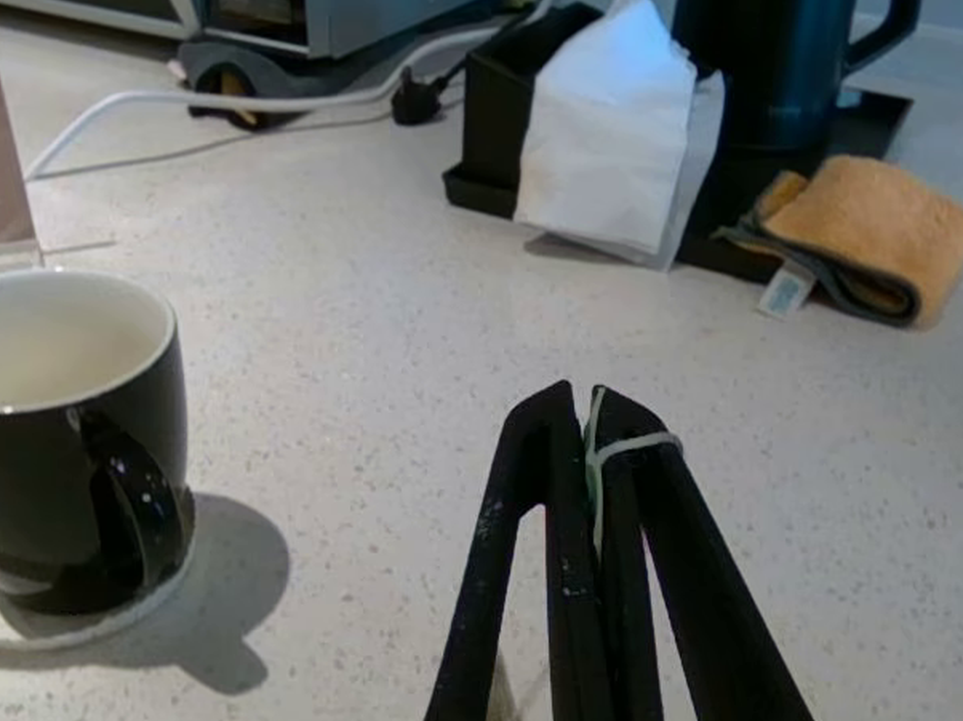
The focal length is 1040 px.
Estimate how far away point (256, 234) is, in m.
0.604
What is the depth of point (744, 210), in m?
0.651
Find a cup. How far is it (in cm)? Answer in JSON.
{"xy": [24, 365], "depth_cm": 36.2}
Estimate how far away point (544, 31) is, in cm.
65.1
